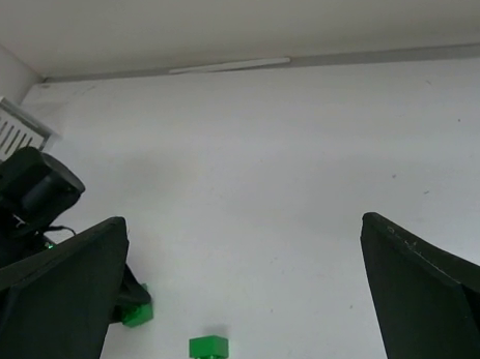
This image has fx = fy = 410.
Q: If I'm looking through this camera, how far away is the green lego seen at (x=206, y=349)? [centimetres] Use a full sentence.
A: Along the camera's viewing axis, the green lego seen at (x=206, y=349) is 42.6 centimeters out.
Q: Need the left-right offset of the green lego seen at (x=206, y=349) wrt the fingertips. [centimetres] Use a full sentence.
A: Lining my fingers up with the green lego seen at (x=206, y=349) takes a sideways move of 4.8 centimeters left.
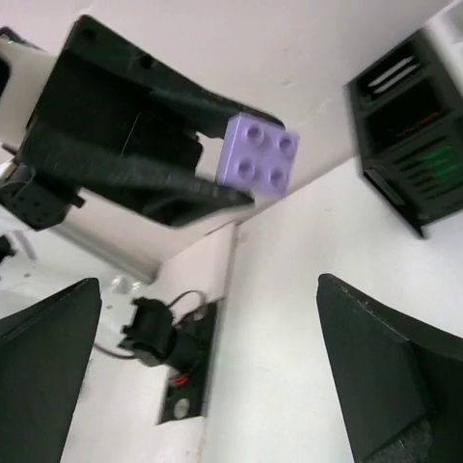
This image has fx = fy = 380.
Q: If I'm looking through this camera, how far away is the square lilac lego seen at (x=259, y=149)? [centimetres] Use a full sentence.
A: Along the camera's viewing axis, the square lilac lego seen at (x=259, y=149) is 17.7 centimeters out.
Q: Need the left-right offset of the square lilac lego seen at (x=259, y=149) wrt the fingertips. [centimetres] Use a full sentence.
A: Lining my fingers up with the square lilac lego seen at (x=259, y=149) takes a sideways move of 2.3 centimeters right.
